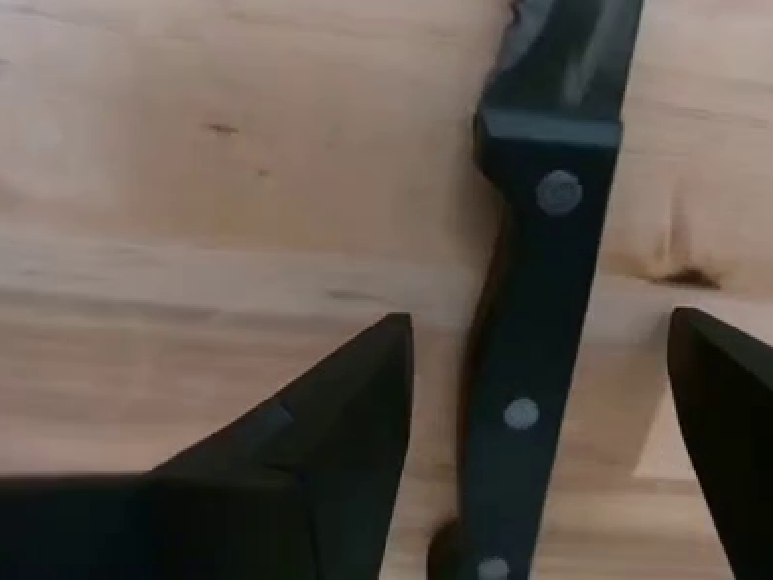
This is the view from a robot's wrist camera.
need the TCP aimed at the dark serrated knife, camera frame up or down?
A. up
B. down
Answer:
A
